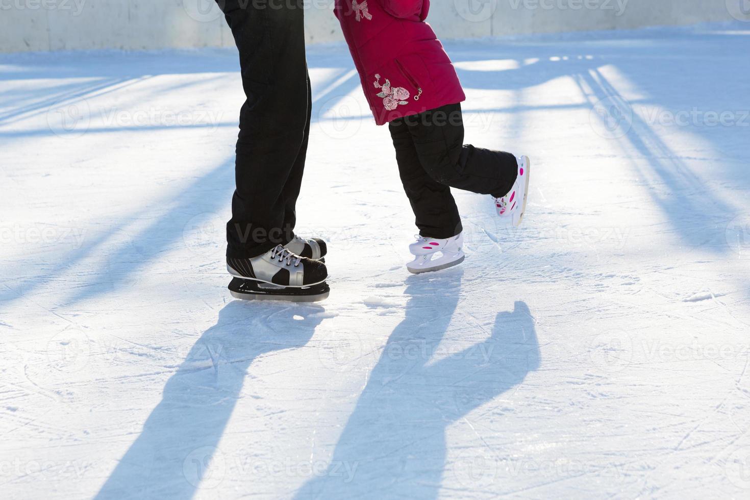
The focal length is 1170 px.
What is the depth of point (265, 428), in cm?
267.6
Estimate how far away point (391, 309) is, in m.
3.264
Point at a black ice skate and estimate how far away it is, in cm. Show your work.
Pixel: (278, 277)
Opposite edges: (229, 273), (325, 279)
Apparent size = sqrt((325 - 229)**2 + (279 - 273)**2) = 96 px
True size ~ 27.3 cm
Depth = focal length * true size / apparent size = 1170 * 27.3 / 96 = 332.7 cm
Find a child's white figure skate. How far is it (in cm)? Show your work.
Pixel: (516, 195)
Opposite edges: (509, 219), (527, 156)
Apparent size = sqrt((527 - 509)**2 + (219 - 156)**2) = 66 px
True size ~ 19.9 cm
Depth = focal length * true size / apparent size = 1170 * 19.9 / 66 = 352.8 cm
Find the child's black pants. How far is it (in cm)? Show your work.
Pixel: (445, 167)
Opposite edges: (414, 115), (462, 230)
Apparent size = sqrt((462 - 414)**2 + (230 - 115)**2) = 125 px
True size ~ 37.0 cm
Depth = focal length * true size / apparent size = 1170 * 37.0 / 125 = 346.3 cm
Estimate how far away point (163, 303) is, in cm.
333.4
